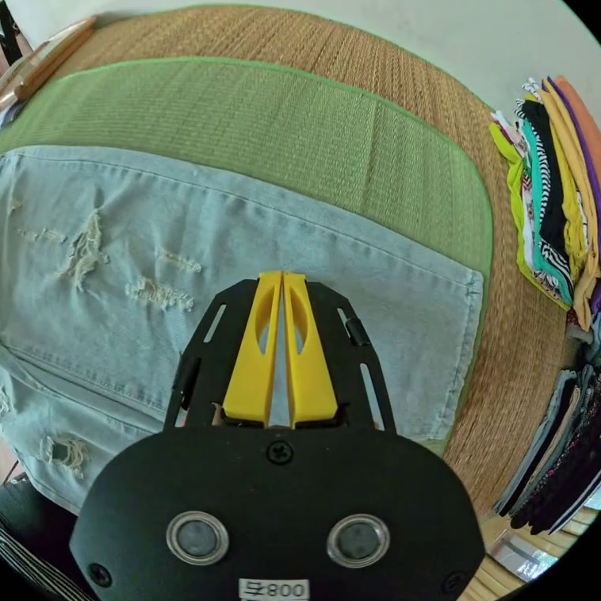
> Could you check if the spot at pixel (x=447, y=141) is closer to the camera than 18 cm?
no
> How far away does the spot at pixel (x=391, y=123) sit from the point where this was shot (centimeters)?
About 26.2 cm from the camera.
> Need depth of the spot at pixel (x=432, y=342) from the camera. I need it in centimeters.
That's 26.0 cm.
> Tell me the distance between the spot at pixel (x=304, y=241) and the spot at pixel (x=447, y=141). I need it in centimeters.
Close to 34.6 cm.
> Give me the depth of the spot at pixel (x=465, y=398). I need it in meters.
That's 0.279 m.
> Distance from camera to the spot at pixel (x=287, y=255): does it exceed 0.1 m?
yes
